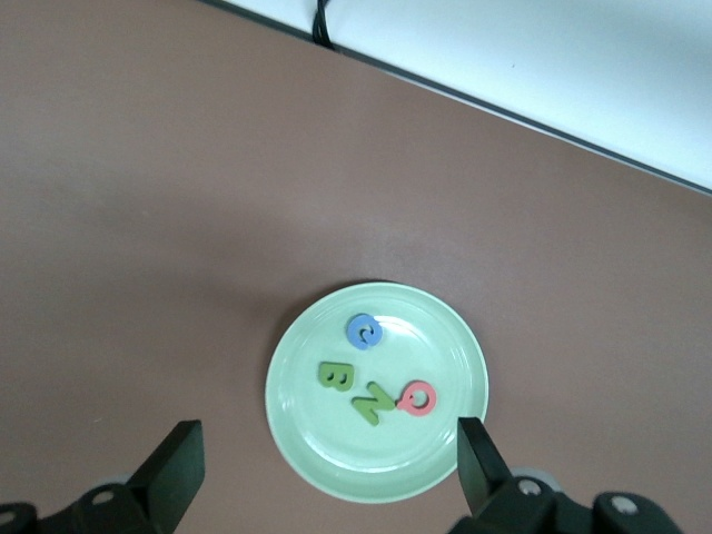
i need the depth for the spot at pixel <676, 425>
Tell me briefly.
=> I'd estimate 16.8in.
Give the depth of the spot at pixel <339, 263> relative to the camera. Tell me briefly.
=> I'd say 15.5in.
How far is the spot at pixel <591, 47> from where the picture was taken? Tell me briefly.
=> Maybe 16.0in.
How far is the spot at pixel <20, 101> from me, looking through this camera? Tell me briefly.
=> I'd say 14.5in.
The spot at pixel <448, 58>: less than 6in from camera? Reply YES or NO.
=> NO
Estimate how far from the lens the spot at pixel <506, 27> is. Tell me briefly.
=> Depth: 15.7in.
